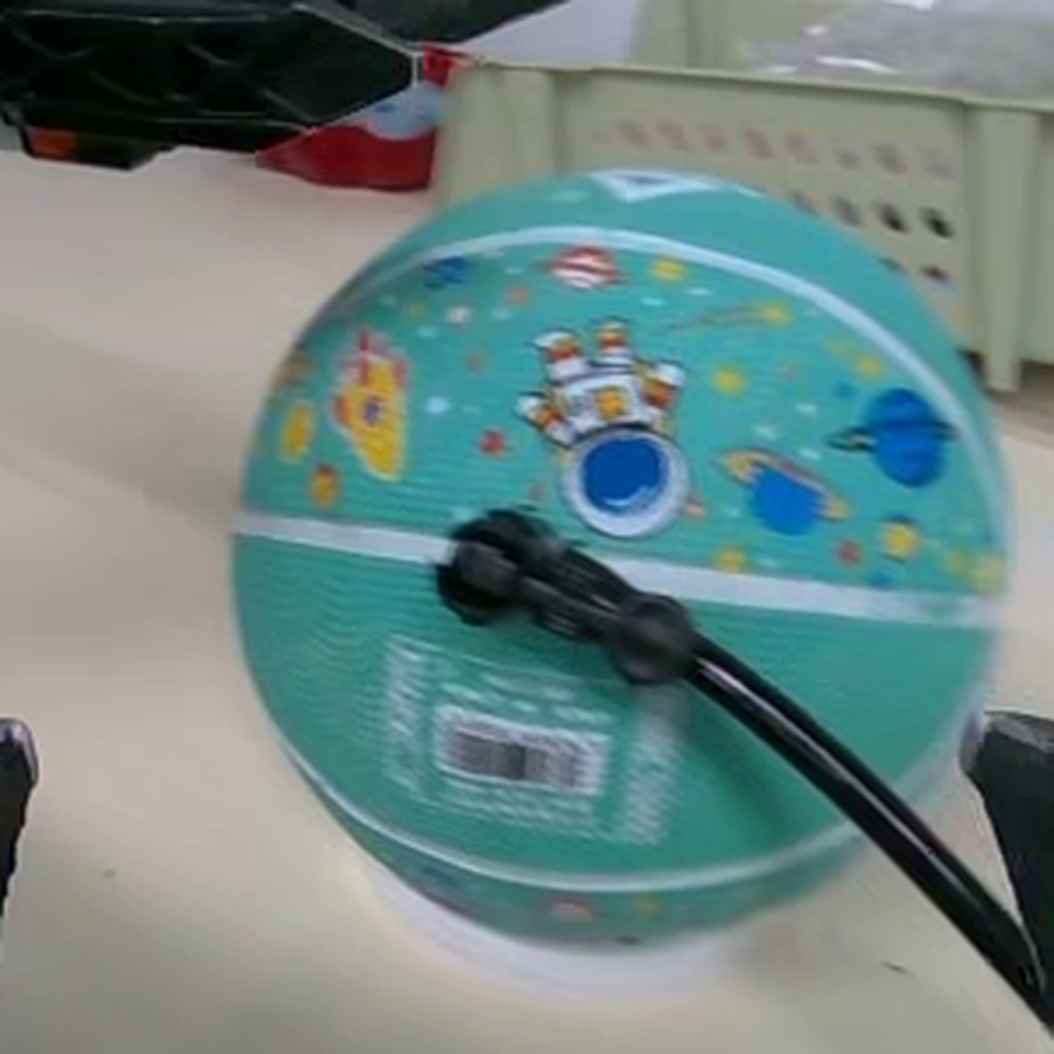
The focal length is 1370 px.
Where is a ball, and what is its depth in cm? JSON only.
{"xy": [660, 362], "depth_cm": 24.9}
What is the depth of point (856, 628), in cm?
24.9
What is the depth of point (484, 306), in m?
0.26
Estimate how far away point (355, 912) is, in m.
0.33
